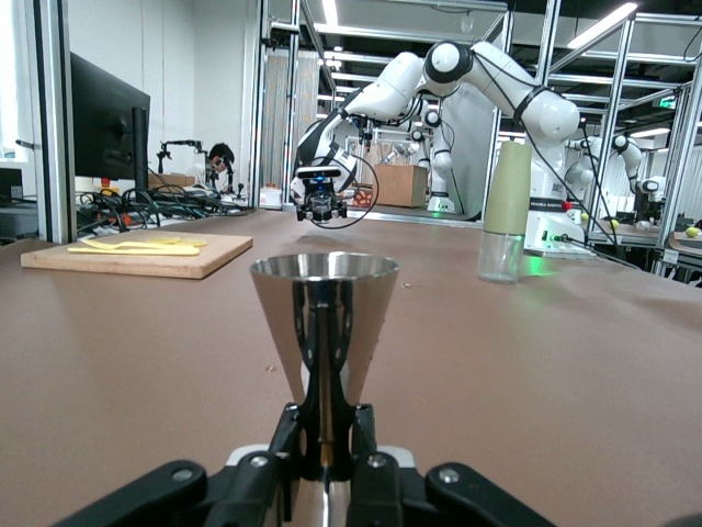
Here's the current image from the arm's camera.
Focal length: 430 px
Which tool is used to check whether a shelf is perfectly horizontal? A spirit level.
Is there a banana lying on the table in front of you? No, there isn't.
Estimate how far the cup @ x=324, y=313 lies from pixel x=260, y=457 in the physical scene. around 4.5 centimeters
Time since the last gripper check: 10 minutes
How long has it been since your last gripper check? It has been 10 minutes since my last gripper check.
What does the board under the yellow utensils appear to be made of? It looks like wood.
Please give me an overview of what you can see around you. I'm looking across a brown tabletop in a robotics workspace, with a shiny metal piece between my gripper's fingers. On the table there's a board with yellow utensils on it to the left and a bottle with a green upper part to the right. Behind them are white robot arms, metal framing, a monitor and a tangle of cables.
